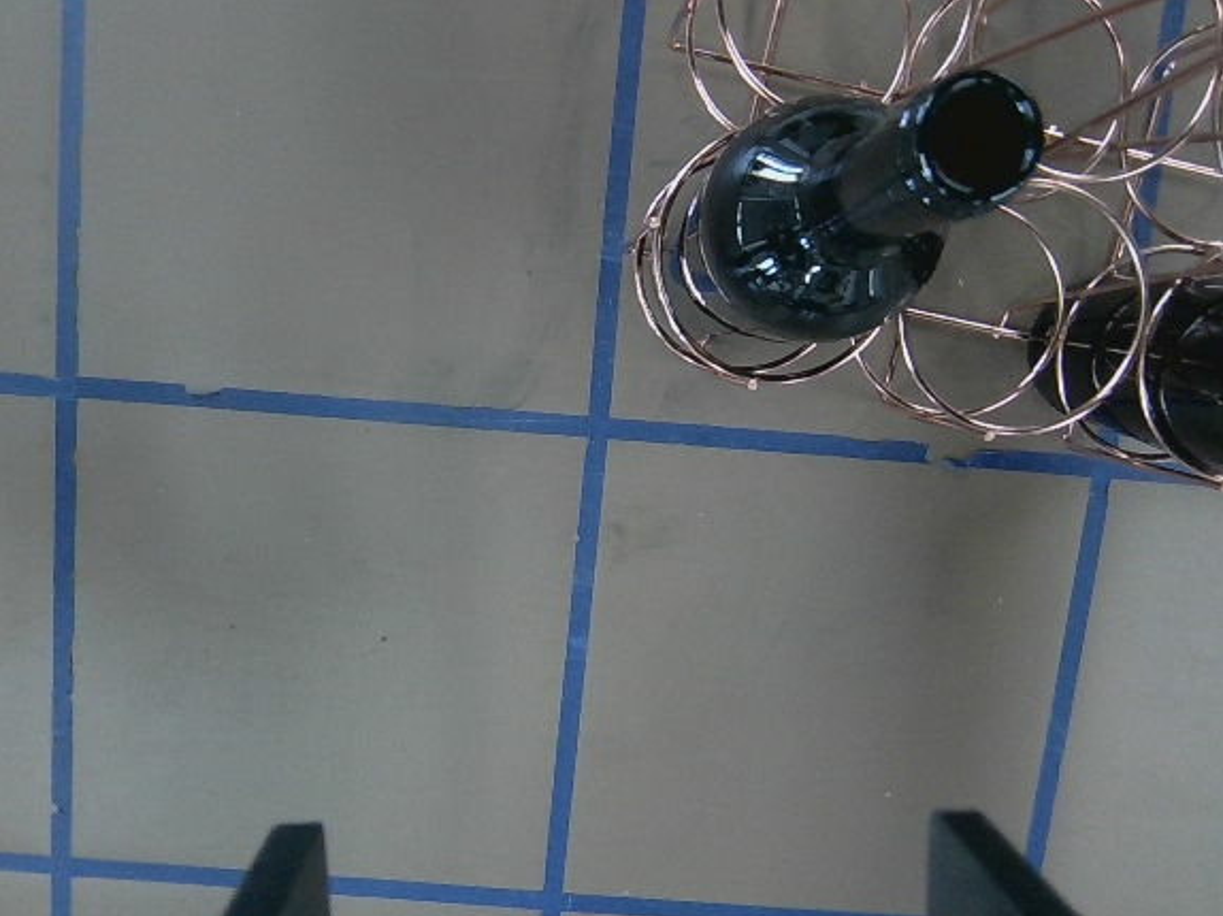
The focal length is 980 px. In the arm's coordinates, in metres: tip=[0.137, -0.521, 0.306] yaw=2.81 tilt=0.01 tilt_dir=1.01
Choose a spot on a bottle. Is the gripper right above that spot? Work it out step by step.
Bottle: at (829, 199)
Where the gripper would land: (576, 535)
Error right in the image ~ 0.063 m
Error up in the image ~ 0.119 m
Image right, in the arm's axes = (cos(yaw), sin(yaw)) = (cos(2.81), sin(2.81)) = (-0.946, 0.326)
Image up, in the arm's axes = (-sin(yaw), cos(yaw)) = (-0.326, -0.946)
Move = error right * image right + error up * image up = 0.063 * (-0.946, 0.326) + 0.119 * (-0.326, -0.946) = (-0.098, -0.092) m
New position = tip + move = (0.137, -0.521) + (-0.098, -0.092) = (0.039, -0.613) m
Length of the move = sqrt((-0.098)**2 + (-0.092)**2) = 0.134 m
Lined up (within 0.02 m)? 0.134 >= 0.02, so no
